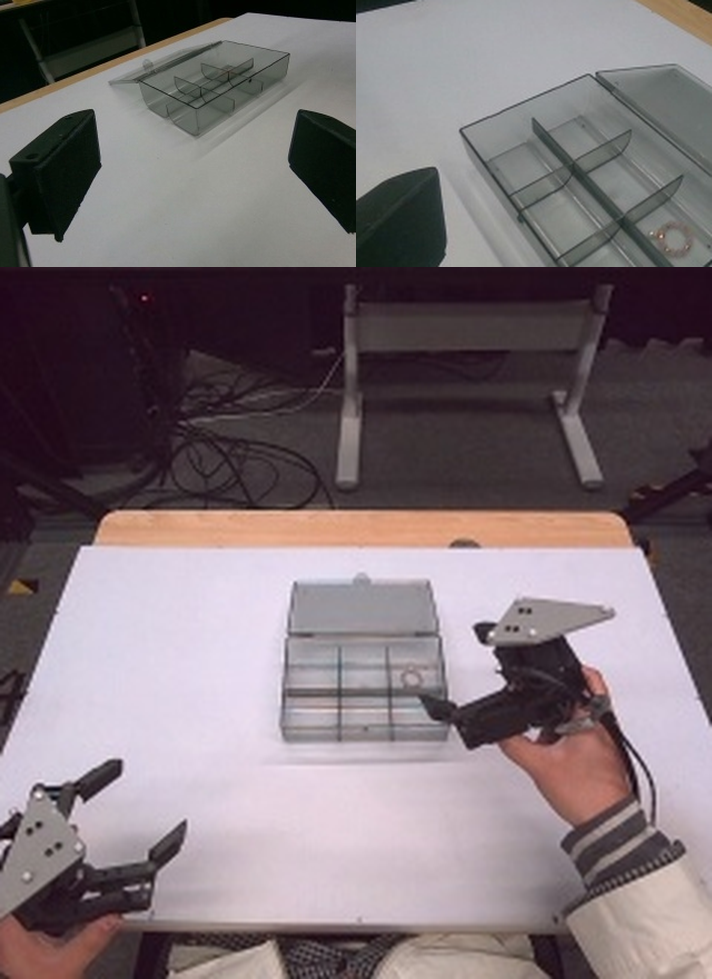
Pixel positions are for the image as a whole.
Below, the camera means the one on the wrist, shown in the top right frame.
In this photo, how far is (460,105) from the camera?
0.363 m

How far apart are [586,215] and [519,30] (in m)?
0.281

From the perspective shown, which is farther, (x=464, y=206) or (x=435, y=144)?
(x=435, y=144)

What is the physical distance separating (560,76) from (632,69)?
8.1 centimetres

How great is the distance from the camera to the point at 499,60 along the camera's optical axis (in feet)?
1.365

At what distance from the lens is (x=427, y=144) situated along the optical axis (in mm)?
328

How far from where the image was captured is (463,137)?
26.6cm

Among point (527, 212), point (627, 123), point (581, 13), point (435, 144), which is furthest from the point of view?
point (581, 13)

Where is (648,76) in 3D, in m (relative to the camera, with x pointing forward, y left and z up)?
(0.381, -0.126, 0.063)

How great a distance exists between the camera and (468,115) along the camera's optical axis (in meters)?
0.352

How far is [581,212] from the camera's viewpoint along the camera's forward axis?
0.264 m

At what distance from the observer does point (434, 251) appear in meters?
0.084

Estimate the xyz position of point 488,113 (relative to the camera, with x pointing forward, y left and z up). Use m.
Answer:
(0.353, 0.043, 0.018)

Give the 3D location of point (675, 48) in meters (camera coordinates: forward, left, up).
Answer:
(0.417, -0.170, 0.103)

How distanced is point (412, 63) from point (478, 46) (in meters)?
0.075

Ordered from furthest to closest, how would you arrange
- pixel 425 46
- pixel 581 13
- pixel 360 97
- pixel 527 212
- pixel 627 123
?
pixel 581 13, pixel 425 46, pixel 360 97, pixel 627 123, pixel 527 212

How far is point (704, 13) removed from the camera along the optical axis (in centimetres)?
50.5

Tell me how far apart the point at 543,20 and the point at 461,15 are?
0.108m

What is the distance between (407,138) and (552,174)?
146 millimetres

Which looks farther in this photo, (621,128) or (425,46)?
(425,46)

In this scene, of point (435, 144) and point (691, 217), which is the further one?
point (435, 144)

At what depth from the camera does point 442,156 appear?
317mm

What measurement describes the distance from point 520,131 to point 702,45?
0.263 metres
